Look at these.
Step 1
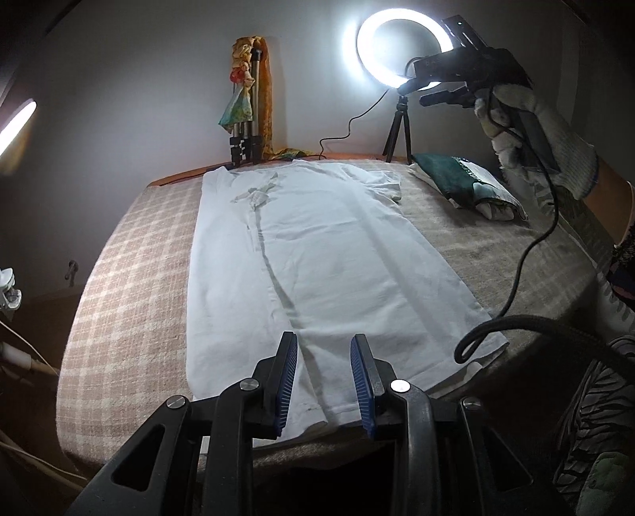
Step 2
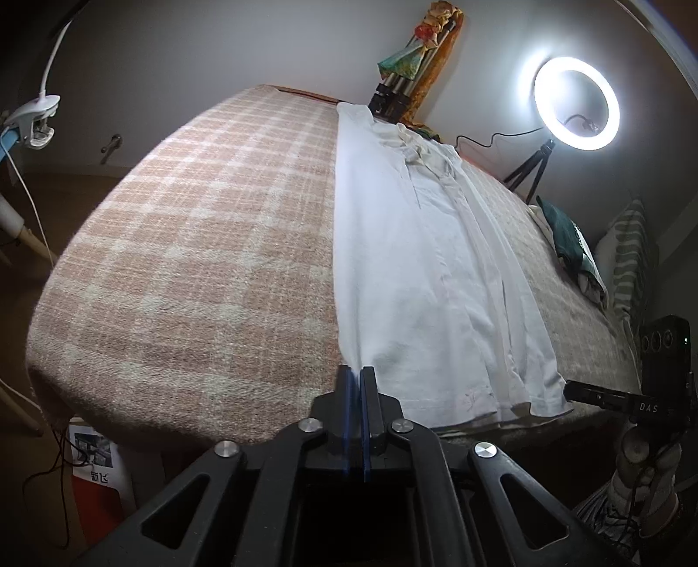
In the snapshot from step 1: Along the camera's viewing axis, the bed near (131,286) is 25.5 centimeters out.
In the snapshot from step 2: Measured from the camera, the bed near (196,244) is 15.6 centimeters away.
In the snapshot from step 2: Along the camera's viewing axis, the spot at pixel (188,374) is 11.4 centimeters out.
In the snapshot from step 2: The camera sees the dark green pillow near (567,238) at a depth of 40.6 centimeters.
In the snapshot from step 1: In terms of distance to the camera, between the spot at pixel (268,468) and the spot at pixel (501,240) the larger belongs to the spot at pixel (501,240).
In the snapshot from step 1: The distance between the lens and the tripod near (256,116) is 48.0 centimeters.
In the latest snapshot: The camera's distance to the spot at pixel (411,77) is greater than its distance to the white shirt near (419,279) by 19.8 centimeters.
